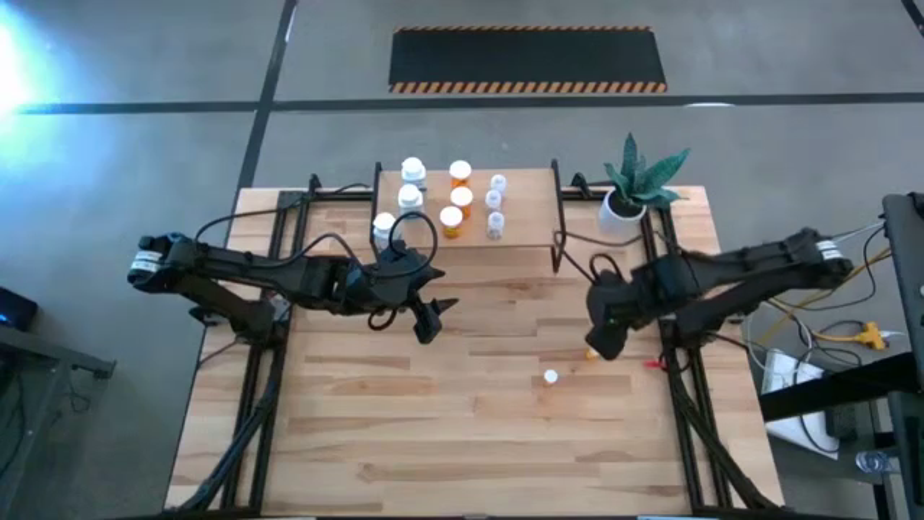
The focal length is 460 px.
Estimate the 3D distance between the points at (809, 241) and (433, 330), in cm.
56.6
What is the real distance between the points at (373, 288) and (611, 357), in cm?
42.0
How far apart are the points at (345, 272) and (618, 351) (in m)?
0.470
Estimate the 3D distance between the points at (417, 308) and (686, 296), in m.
0.408
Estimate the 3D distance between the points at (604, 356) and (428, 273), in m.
0.336
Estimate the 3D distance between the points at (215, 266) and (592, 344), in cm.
60.6
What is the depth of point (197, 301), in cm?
79.3
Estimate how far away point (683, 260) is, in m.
0.651
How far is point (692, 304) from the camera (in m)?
0.655
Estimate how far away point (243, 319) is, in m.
0.879
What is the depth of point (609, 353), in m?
0.777
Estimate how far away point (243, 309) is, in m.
0.878
